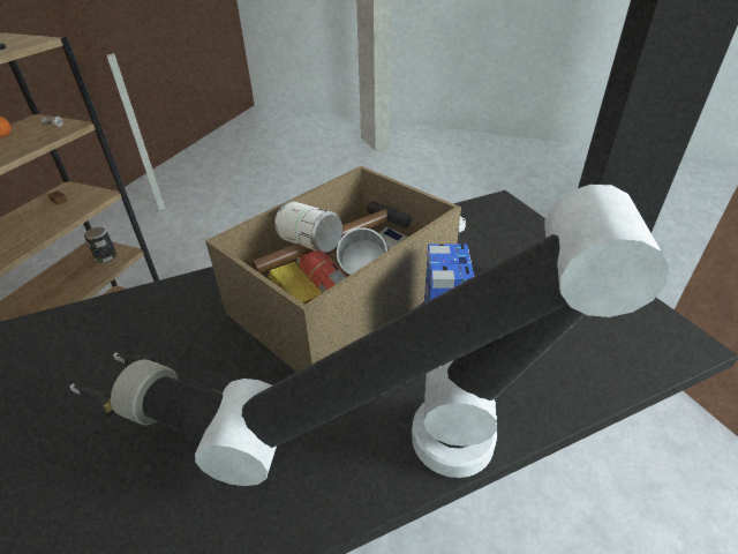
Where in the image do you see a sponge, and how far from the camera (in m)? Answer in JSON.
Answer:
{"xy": [294, 282], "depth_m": 0.884}

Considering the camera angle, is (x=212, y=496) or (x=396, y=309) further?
(x=396, y=309)

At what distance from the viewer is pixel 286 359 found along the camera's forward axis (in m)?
0.814

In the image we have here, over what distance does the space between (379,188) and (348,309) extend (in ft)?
1.145

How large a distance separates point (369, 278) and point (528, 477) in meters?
1.183

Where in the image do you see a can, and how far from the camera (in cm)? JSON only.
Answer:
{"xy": [309, 226], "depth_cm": 81.8}

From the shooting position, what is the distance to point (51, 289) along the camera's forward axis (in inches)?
63.79

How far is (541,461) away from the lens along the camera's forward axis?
5.363 ft

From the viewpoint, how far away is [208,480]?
66.1cm

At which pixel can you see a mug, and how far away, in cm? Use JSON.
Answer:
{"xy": [359, 249], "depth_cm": 93.5}

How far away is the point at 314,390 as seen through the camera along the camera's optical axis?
21.33 inches

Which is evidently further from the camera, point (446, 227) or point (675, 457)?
point (675, 457)

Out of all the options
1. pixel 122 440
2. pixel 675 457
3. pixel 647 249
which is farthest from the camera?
pixel 675 457

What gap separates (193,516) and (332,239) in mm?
470

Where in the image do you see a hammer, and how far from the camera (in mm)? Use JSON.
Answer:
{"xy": [367, 222], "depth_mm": 928}

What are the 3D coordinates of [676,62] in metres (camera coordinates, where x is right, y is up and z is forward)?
(1.230, 0.856, 1.920)

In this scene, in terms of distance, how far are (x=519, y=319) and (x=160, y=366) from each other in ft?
1.609

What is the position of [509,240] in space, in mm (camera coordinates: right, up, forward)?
(320, 83, 1096)

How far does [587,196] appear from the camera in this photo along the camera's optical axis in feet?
1.532

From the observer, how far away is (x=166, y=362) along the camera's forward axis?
2.723 ft

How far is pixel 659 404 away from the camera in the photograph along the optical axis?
5.914ft
